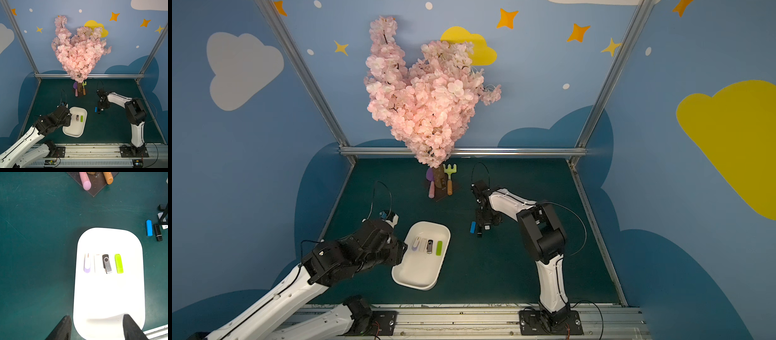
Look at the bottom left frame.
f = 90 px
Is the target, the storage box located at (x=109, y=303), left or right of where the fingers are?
right
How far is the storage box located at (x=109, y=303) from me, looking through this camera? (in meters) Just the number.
0.273
